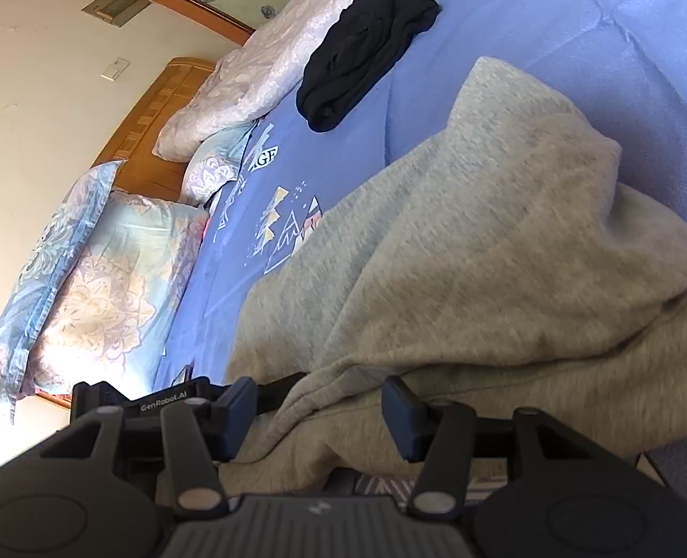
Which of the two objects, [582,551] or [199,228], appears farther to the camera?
[199,228]

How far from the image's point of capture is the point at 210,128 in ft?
4.170

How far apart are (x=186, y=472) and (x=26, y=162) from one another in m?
2.052

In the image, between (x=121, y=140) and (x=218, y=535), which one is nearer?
(x=218, y=535)

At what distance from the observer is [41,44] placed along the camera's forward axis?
1.476 meters

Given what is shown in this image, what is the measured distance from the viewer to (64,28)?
1578 millimetres

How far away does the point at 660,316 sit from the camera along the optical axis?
3.24 inches

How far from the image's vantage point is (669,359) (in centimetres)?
7.8

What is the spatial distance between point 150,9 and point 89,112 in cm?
98.6

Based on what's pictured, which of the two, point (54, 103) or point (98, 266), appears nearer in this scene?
point (98, 266)

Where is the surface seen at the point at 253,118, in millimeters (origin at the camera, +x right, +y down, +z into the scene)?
(-283, -512, 1180)

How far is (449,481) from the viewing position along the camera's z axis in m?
0.062

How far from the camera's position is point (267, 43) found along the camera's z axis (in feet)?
4.688

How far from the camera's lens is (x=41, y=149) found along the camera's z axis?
4.714ft

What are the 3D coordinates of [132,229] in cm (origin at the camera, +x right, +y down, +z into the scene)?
(-59.2, -14.4, 100.9)

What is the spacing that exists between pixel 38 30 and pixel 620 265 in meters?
2.749

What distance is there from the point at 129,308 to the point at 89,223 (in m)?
0.279
